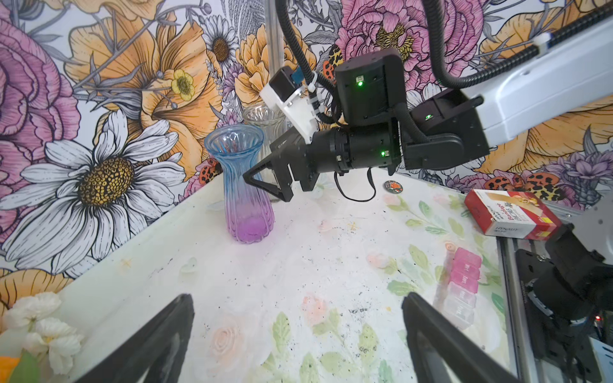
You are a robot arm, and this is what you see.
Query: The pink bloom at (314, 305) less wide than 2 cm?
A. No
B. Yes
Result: A
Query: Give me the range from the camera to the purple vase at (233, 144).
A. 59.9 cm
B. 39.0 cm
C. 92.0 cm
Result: B
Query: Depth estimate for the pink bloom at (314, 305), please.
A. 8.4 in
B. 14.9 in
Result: B
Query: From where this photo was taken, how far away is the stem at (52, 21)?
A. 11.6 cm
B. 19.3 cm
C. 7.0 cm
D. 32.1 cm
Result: D
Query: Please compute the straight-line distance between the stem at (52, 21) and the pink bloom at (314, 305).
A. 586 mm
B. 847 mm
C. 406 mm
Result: A
